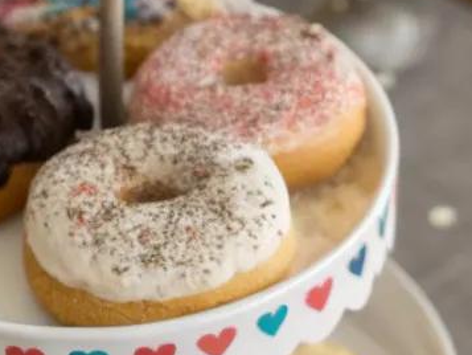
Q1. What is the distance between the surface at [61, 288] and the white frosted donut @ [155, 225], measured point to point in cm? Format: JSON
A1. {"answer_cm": 3.3}

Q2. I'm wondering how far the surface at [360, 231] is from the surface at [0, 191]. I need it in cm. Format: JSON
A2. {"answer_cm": 11.0}

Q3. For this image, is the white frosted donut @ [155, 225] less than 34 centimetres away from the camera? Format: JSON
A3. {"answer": false}

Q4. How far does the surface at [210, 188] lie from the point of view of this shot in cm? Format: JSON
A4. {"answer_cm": 81.0}

